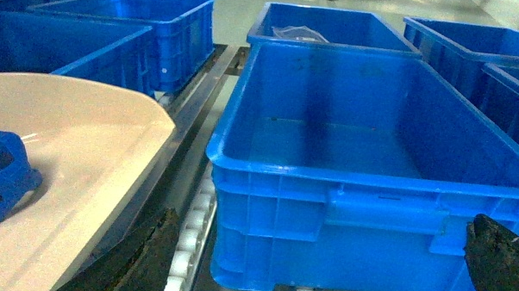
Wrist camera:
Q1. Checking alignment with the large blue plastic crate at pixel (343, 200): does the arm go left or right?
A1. right

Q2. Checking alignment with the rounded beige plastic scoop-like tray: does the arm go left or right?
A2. left

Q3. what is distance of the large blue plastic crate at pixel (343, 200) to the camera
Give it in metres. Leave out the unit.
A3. 0.288

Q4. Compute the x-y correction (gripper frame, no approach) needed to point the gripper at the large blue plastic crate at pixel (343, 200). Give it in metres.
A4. right 0.039, then down 0.123

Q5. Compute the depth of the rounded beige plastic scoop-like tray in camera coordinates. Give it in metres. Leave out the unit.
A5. 0.294

